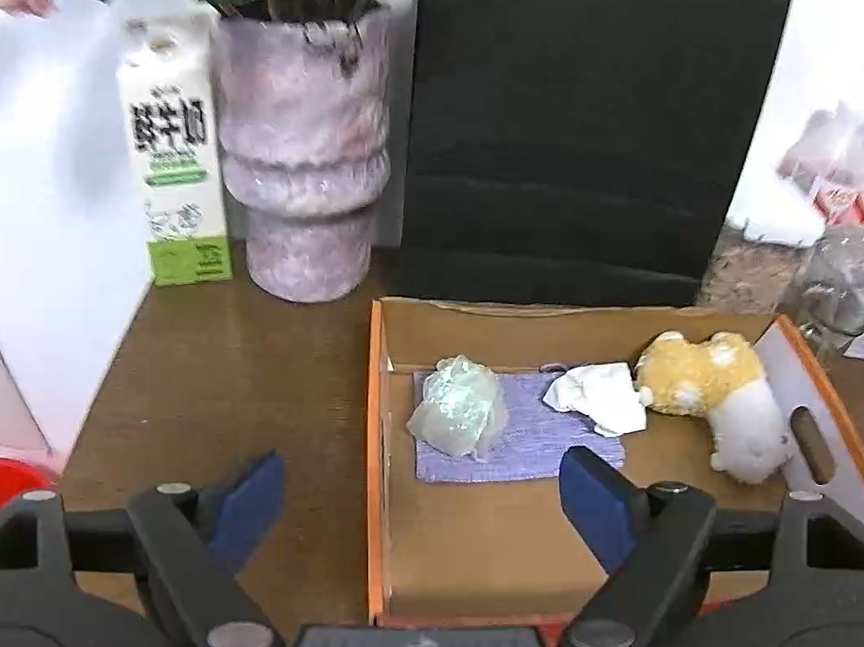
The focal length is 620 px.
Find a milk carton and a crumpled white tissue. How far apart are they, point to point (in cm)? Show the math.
Milk carton: at (173, 149), depth ≈ 43.4 cm
Crumpled white tissue: at (598, 398), depth ≈ 40.4 cm
Difference in the image plane ≈ 35.9 cm
Depth difference = 43.4 − 40.4 = 3.0 cm
Distance = √(difference in the image plane² + depth difference²) = √(35.9² + 3.0²) = 36.0 cm
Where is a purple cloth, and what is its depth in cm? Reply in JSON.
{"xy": [528, 456], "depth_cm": 39.5}
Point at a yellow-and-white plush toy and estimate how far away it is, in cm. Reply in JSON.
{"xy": [717, 389], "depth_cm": 40.4}
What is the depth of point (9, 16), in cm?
44.2
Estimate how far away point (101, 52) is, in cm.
47.2
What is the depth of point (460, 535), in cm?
35.4
